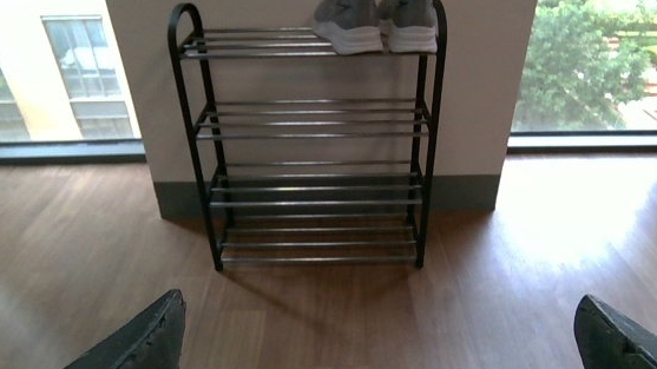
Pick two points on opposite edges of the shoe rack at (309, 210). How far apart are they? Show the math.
True size ≈ 52.8 cm
Edge pixels: (187, 137), (437, 134)
Apparent size = √((437 − 187)² + (137 − 134)²) = 250 px
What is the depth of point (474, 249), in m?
1.15
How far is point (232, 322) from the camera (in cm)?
94.4
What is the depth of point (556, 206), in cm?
131.1
